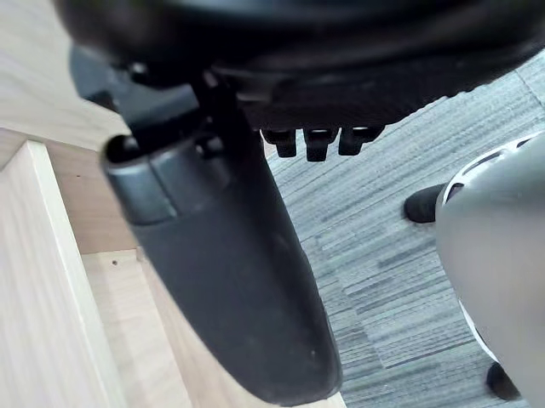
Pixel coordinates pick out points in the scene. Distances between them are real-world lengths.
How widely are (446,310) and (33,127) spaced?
695mm

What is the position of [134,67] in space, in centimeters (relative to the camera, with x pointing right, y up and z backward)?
(-2.4, 2.3, -4.2)

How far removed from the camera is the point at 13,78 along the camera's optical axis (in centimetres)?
20.6

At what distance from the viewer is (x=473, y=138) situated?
0.51 meters

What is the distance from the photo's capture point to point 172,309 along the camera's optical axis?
25.90 inches

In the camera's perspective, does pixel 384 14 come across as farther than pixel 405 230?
No

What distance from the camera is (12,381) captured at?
10.29 inches

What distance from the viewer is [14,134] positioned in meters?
0.24

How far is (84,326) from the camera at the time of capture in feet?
0.75

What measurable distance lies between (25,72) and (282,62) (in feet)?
0.93

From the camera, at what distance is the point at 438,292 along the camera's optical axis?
519 millimetres

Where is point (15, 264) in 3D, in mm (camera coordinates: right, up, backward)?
(-272, -60, -259)

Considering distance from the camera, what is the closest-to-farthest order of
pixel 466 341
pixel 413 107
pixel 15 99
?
pixel 413 107 < pixel 15 99 < pixel 466 341

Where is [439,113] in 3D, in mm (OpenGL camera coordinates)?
(331, 192, -529)

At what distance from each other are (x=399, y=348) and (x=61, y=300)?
0.59m

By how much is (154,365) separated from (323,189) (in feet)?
1.92

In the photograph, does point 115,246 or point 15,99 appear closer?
point 15,99

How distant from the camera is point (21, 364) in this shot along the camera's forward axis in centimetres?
25.4

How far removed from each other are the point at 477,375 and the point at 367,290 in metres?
0.25

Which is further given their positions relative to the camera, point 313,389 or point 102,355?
point 102,355

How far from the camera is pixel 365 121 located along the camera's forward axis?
0.222ft

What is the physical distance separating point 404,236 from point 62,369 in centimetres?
56.9

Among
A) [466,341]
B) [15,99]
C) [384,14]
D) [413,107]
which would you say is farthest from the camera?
[466,341]
